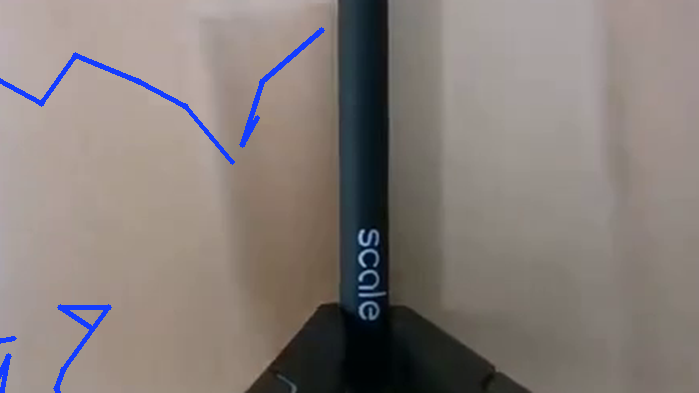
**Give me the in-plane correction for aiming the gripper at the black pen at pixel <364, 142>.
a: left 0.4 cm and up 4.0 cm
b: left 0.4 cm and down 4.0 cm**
a

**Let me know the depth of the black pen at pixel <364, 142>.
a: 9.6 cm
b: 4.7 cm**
a

